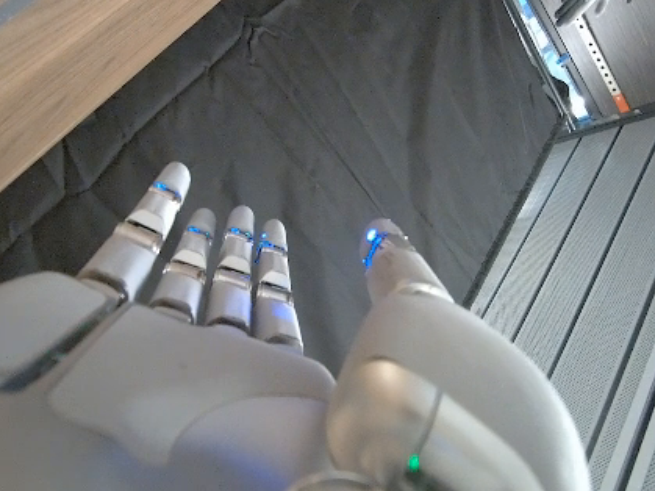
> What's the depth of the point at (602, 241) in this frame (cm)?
164.8
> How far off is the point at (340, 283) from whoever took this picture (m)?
0.707
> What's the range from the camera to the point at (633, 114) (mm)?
1948
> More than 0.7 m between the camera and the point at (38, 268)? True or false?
False
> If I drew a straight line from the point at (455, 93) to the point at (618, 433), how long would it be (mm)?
1099
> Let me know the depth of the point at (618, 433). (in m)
1.178
